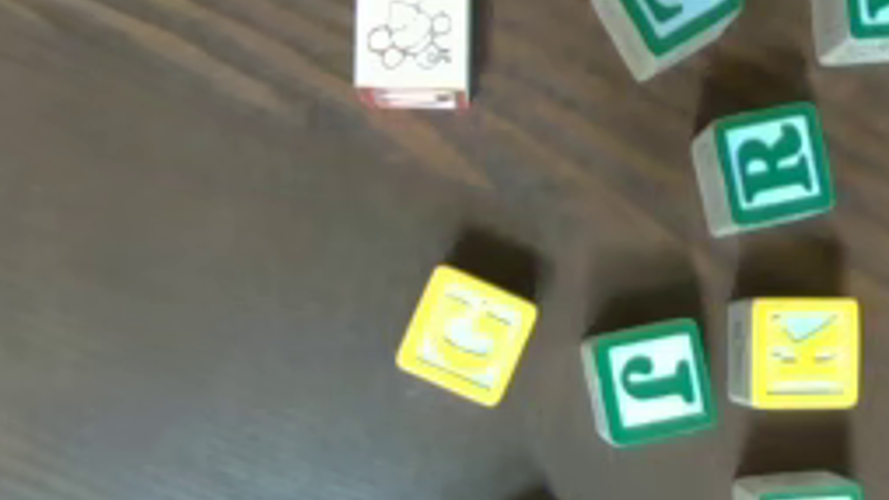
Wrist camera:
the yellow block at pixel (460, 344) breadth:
30 millimetres
